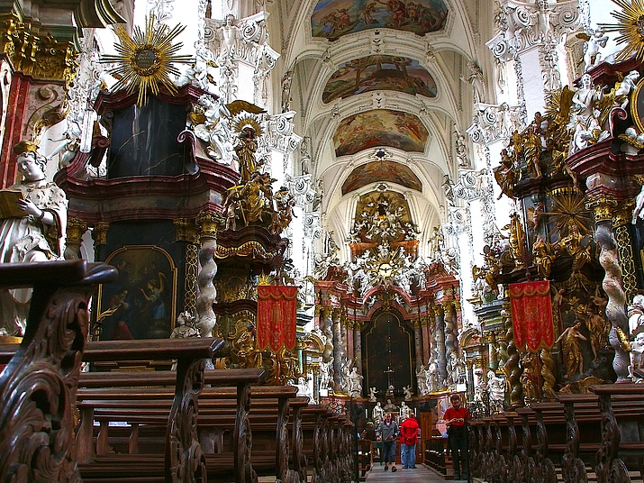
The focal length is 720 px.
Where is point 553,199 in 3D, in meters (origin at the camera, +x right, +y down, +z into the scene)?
(4.30, -0.78, 13.25)

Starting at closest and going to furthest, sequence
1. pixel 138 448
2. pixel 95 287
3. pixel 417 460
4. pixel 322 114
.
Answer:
pixel 95 287 → pixel 138 448 → pixel 417 460 → pixel 322 114

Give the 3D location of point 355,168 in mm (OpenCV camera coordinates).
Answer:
(1453, -3157, 31153)

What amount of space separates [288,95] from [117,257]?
494 inches

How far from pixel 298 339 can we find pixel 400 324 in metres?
11.4

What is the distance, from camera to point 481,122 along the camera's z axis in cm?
1836

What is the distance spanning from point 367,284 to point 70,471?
93.4ft

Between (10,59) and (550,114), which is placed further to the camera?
(550,114)

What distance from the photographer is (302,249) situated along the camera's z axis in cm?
2329

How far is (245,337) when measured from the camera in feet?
42.0

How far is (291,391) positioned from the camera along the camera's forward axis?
4.78 m

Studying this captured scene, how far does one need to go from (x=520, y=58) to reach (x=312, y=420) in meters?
9.91

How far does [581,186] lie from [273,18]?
11.7m

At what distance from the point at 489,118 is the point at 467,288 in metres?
7.94

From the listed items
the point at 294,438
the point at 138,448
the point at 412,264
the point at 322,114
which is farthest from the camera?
the point at 412,264

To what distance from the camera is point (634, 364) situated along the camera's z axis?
8383 mm

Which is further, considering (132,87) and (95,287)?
(132,87)

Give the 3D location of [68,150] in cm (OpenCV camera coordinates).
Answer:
(-316, -114, 894)

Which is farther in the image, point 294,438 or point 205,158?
point 205,158

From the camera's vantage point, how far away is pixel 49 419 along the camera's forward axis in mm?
2000

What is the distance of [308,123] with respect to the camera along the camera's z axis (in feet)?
82.6

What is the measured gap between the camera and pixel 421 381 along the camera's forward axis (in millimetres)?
28181

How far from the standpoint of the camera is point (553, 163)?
1346 centimetres
